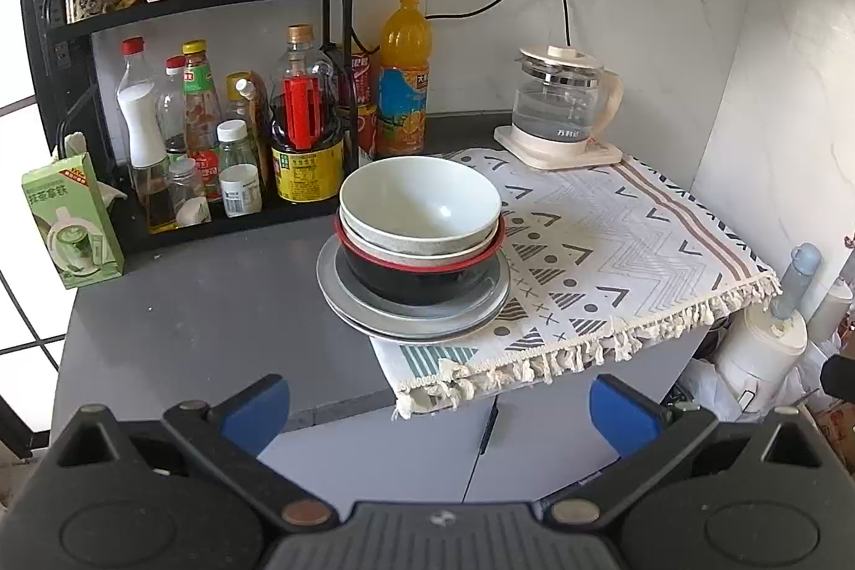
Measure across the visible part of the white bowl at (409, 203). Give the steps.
Actual size ≈ 14.9 cm
Edges: (341, 205), (500, 205)
Size in pixels = 500 - 341 = 159 px
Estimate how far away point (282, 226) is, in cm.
59.0
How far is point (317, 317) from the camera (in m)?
0.475
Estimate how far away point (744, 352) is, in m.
0.912
